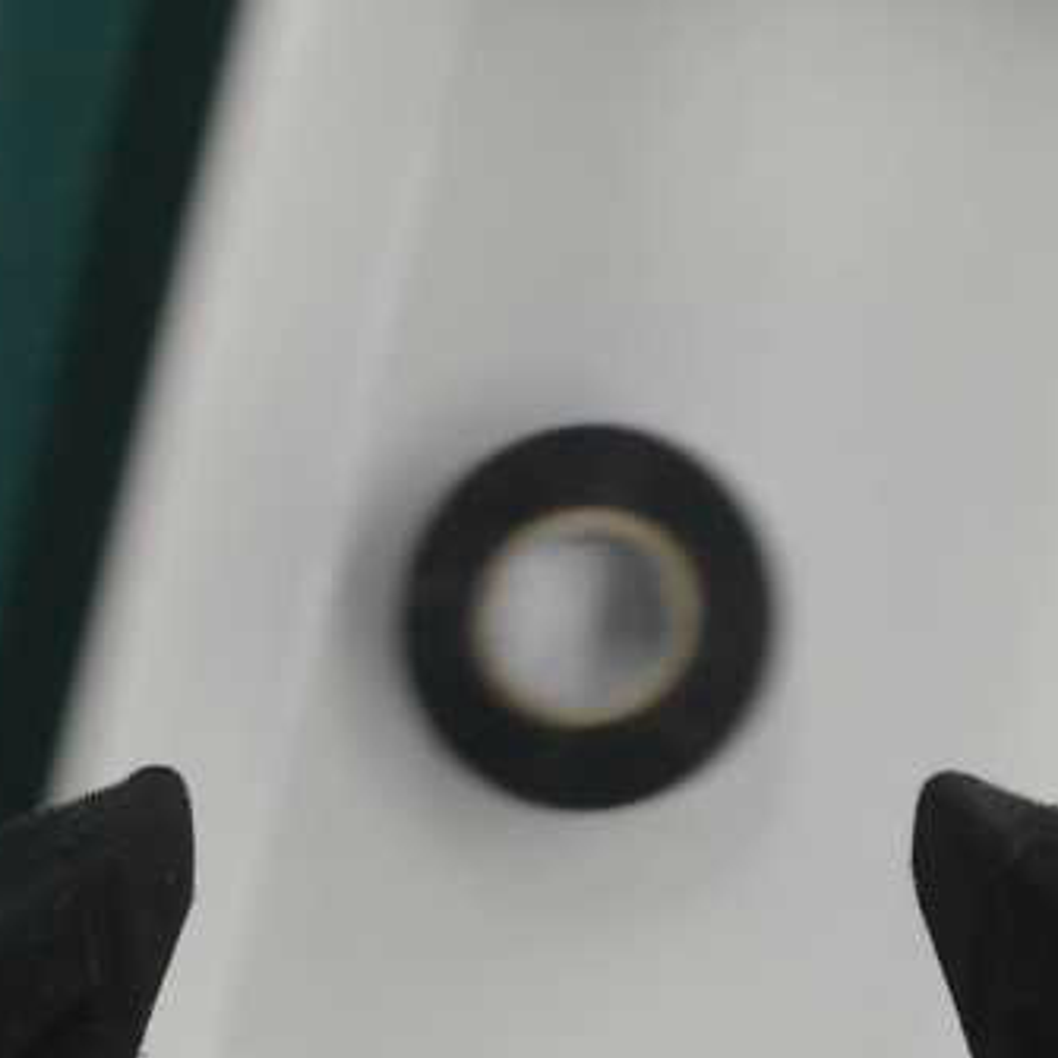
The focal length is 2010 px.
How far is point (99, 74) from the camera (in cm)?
38.3
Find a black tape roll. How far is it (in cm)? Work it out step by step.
Pixel: (617, 475)
Opposite edges: (453, 750), (719, 485)
Apparent span = sqrt((719 - 453)^2 + (750 - 485)^2) = 375 px
Actual span ≈ 6.4 cm
Depth = focal length * actual span / apparent span = 2010 * 6.4 / 375 = 34.3 cm
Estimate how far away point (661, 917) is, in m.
0.36
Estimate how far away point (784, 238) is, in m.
0.36
